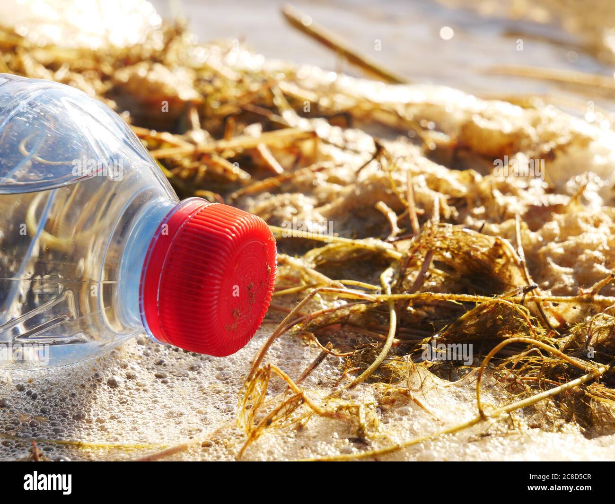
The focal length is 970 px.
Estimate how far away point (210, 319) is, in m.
0.19
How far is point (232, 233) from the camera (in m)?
0.19
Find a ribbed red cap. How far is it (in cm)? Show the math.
Position in the image: (208, 278)
Edges: (191, 350), (225, 205)
Span in pixels = √((225 − 191)² + (350 − 205)²) = 149 px
True span ≈ 3.0 cm
Distance = focal length × true span ÷ span in pixels = 970 × 3.0 ÷ 149 = 19.5 cm
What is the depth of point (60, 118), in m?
0.22
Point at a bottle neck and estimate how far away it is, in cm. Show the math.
Position in the image: (139, 259)
Edges: (124, 322), (155, 200)
Span in pixels = √((155 − 124)² + (322 − 200)²) = 126 px
True span ≈ 2.6 cm
Distance = focal length × true span ÷ span in pixels = 970 × 2.6 ÷ 126 = 20.0 cm
